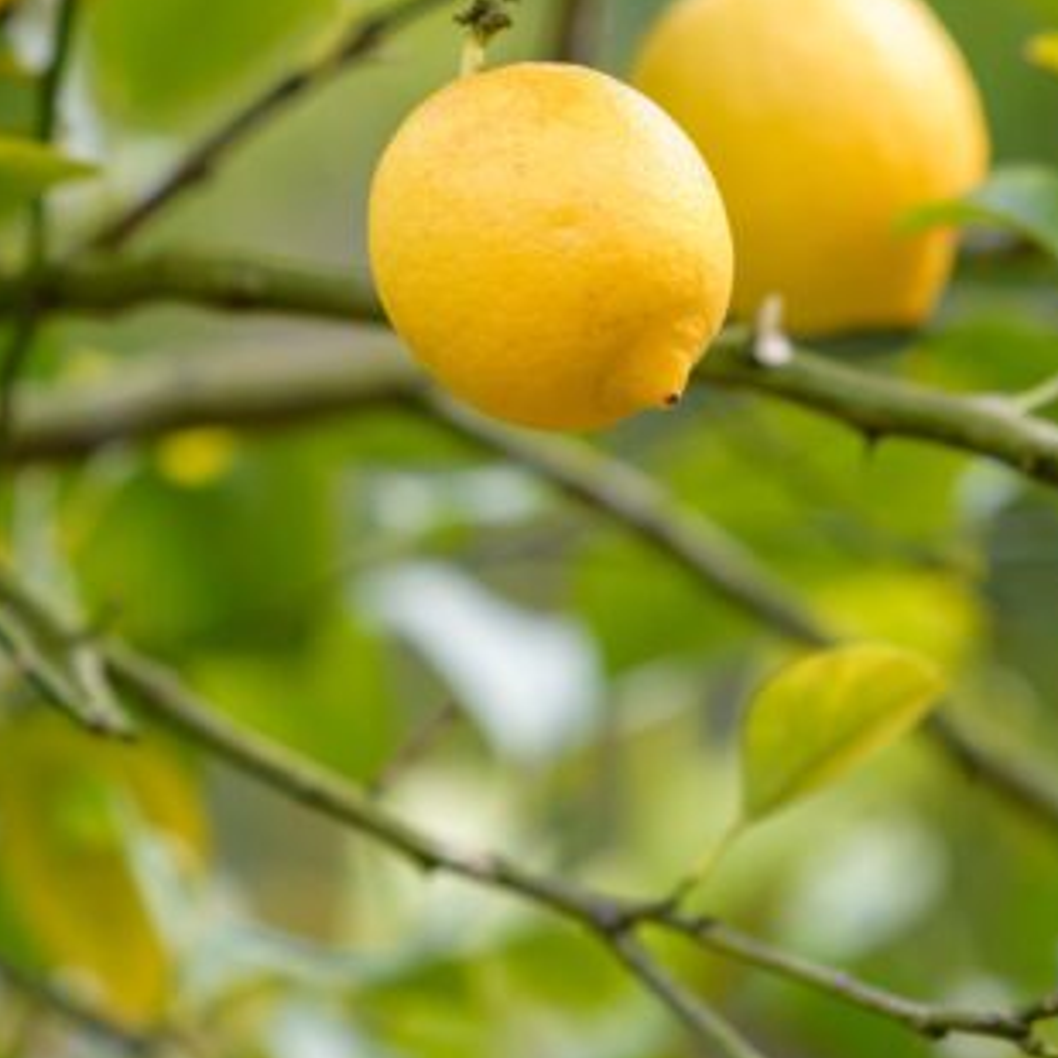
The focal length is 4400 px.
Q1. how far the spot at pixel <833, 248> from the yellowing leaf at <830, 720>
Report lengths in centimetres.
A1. Around 9.2 cm.

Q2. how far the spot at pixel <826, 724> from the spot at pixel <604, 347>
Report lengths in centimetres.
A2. Around 16.2 cm.

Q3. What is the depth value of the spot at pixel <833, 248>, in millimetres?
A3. Around 776 mm.

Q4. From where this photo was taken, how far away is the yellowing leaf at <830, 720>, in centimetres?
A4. Around 72.4 cm.

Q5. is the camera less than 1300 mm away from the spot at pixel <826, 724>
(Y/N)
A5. Y.

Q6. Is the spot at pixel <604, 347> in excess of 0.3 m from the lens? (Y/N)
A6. Y.

